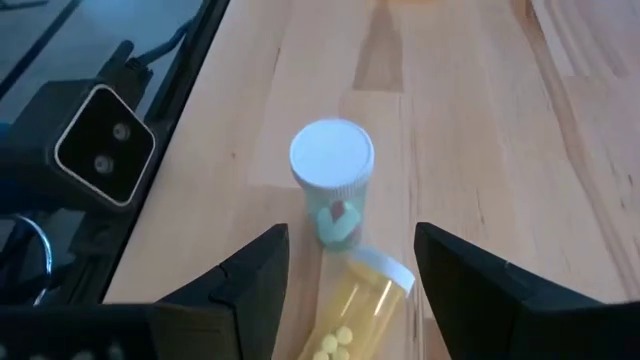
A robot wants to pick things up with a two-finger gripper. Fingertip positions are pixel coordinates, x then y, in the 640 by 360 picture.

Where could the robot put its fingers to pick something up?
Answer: [[271, 202], [397, 193]]

